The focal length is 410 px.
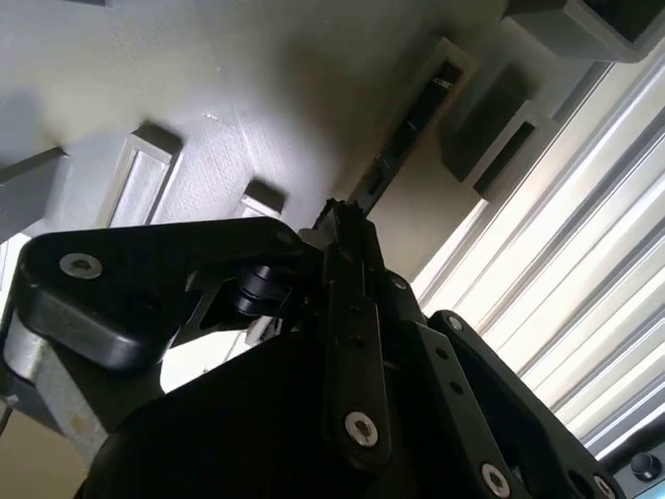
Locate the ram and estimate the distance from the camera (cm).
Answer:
(409, 134), 15.3 cm

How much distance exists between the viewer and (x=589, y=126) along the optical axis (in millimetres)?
169

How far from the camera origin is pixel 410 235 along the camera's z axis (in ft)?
0.602

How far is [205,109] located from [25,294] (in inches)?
4.35

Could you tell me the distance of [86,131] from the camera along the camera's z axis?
0.160m

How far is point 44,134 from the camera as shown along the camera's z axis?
0.527 ft

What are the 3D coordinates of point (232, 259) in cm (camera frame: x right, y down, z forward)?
(-2.3, 0.2, 9.4)

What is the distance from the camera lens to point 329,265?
0.108 meters

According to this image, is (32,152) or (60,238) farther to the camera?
(32,152)

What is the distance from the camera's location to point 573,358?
23.1 cm

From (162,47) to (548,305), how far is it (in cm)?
21.2

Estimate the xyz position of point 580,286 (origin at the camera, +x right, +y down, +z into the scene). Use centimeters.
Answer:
(12.7, 1.9, 20.8)

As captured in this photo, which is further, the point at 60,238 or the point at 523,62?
the point at 523,62

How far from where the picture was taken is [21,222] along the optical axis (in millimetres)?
161

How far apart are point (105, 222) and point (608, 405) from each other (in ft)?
0.973

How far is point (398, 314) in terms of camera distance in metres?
0.102

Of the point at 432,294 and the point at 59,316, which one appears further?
the point at 432,294

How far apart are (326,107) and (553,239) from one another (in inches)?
4.88
